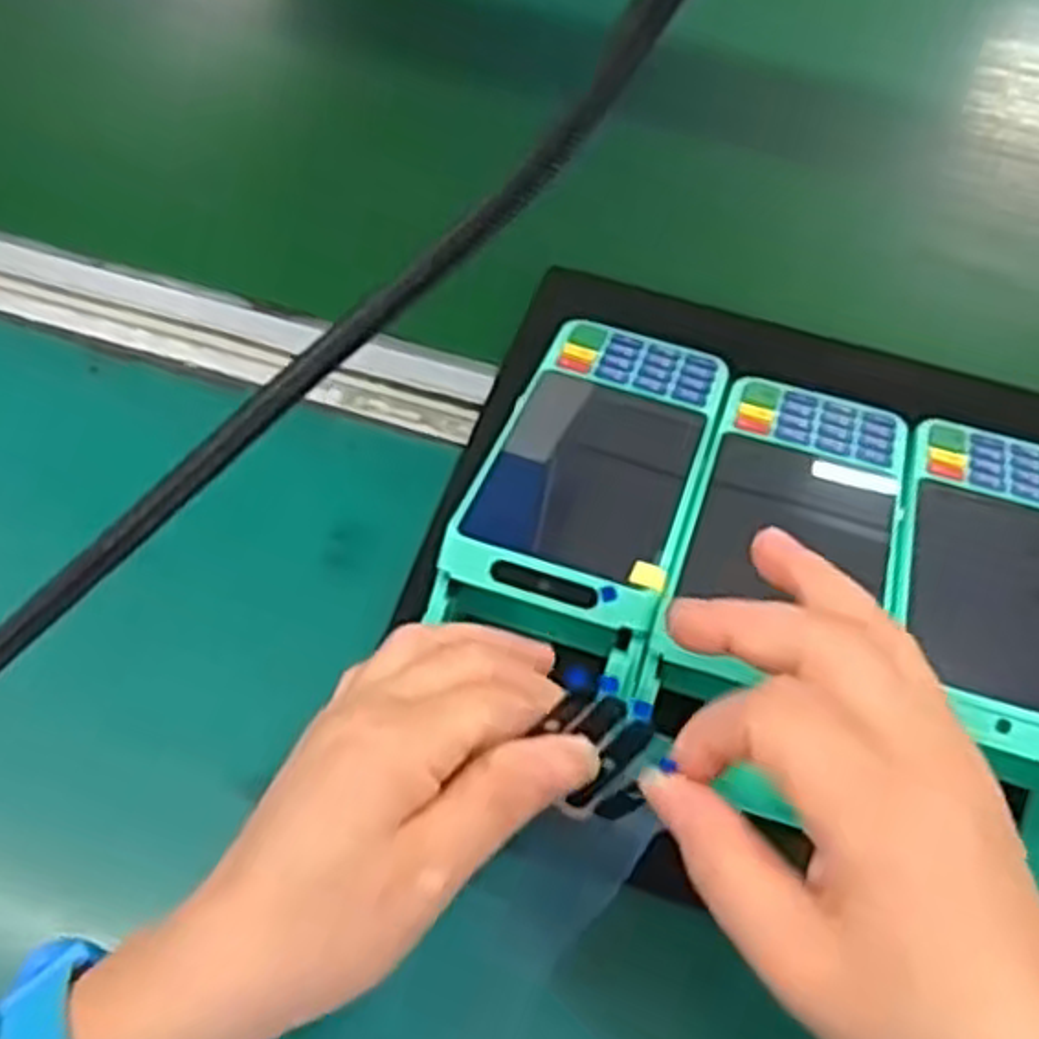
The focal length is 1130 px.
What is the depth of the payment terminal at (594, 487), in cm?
42.8
